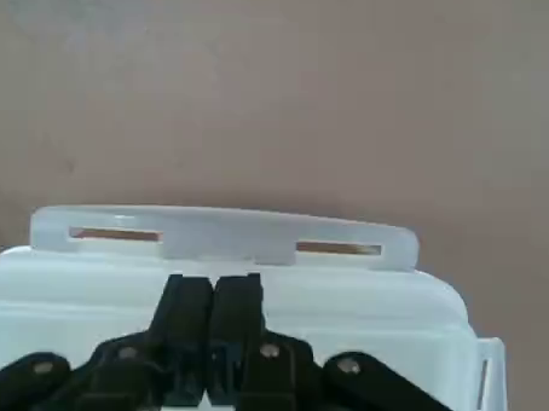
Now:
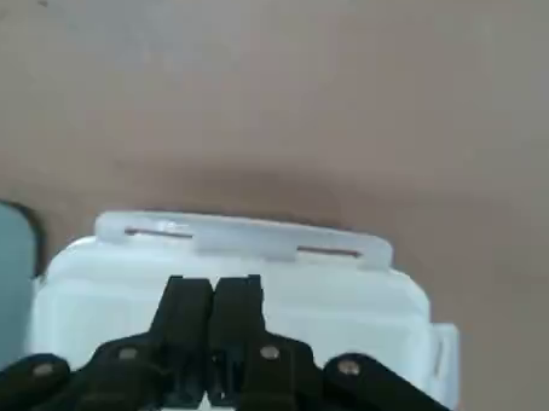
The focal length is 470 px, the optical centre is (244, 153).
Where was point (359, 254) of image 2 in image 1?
[378, 251]
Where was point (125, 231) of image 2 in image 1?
[70, 234]
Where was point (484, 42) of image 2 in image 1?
[491, 12]
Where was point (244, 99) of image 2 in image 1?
[219, 82]
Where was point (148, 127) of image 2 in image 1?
[103, 118]
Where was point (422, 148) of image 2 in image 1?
[428, 135]
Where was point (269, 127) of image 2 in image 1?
[249, 115]
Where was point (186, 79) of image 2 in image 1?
[149, 59]
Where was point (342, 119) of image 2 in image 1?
[335, 103]
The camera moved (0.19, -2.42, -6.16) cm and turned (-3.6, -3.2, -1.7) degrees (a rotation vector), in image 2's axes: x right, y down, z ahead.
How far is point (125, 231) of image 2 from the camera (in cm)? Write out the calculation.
In image 1: (70, 234)
Lens distortion: small
With the camera's turn undone = (70, 234) rotated by (3.6, 3.2, 1.7) degrees = (99, 198)
Parallax in y = 198 - 231 = -33 px
Pixels from centre = 198 - 153 = 45 px
Depth = (focal length × move down - pixels from centre × move ahead) / parallax = (470 × (-2.42) - 45 × (-6.16)) / (-33) = (-1137.4 - (-277.2)) / (-33) = -860.2 / (-33) = 26.1 cm
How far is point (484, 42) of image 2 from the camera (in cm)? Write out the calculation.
In image 1: (491, 12)
Lens distortion: small
With the camera's turn undone = (491, 12) rotated by (3.6, 3.2, 1.7) degrees = (536, -18)
Parallax in y = -18 - 42 = -60 px
Pixels from centre = -18 - 153 = -171 px
Depth = (focal length × move down - pixels from centre × move ahead) / parallax = (470 × (-2.42) - (-171) × (-6.16)) / (-60) = (-1137.4 - 1053.36) / (-60) = -2190.76 / (-60) = 36.5 cm
